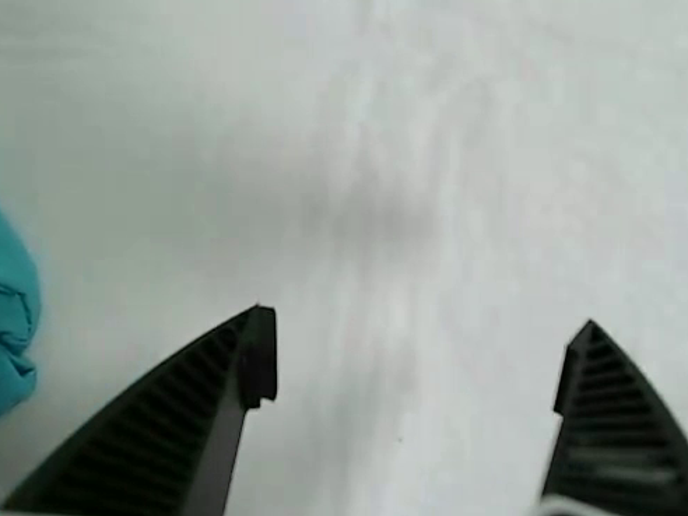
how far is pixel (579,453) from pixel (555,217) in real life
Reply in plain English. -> approx 3.3 inches
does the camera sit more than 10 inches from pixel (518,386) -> No.
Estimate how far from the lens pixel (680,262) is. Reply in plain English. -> It's about 6.4 inches away.
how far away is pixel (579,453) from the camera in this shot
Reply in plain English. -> Somewhere near 3.6 inches.
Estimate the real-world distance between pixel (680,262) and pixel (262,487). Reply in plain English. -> Looks like 5.0 inches.
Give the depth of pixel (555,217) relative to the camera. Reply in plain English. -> The camera is 6.5 inches from pixel (555,217).
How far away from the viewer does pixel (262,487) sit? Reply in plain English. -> Its depth is about 7.2 inches.
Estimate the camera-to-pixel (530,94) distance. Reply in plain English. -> About 6.3 inches.
